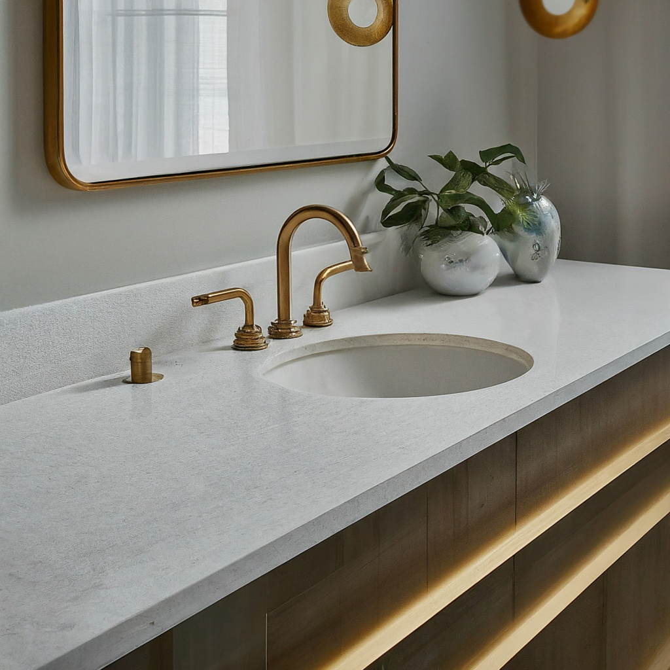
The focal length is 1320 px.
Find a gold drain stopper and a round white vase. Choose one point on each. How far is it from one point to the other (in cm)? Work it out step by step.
Gold drain stopper: pixel (141, 367), depth ≈ 191.3 cm
Round white vase: pixel (458, 263), depth ≈ 235.8 cm
Difference in the image plane ≈ 53.0 cm
Depth difference = 235.8 - 191.3 = 44.5 cm
Distance = √(difference in the image plane² + depth difference²) = √(53.0² + 44.5²) = 69.2 cm
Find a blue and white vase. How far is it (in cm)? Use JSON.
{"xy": [532, 241], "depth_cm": 246.0}
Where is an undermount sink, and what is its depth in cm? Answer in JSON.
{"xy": [398, 366], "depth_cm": 218.6}
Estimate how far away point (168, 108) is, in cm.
201.1
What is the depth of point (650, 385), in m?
2.151
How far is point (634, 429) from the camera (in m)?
2.115
